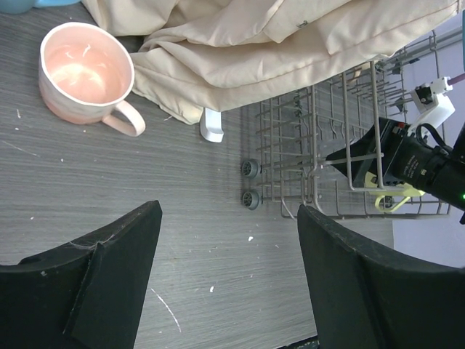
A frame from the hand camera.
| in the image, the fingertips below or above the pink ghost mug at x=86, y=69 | below |
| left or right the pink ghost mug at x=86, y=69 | left |
